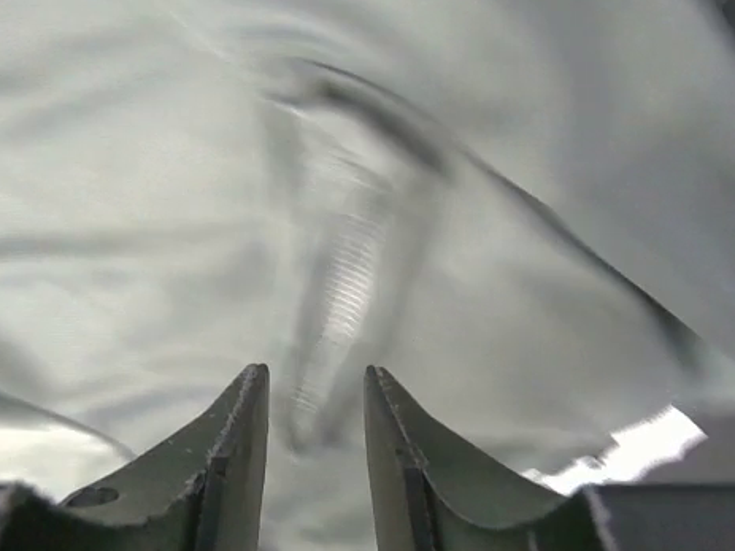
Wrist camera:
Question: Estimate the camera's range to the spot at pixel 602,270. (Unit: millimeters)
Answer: 213 mm

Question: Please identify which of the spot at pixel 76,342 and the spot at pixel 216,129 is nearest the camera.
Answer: the spot at pixel 216,129

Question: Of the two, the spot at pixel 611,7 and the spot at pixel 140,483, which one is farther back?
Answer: the spot at pixel 611,7

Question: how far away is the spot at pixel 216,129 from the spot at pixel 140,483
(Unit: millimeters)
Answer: 152 mm

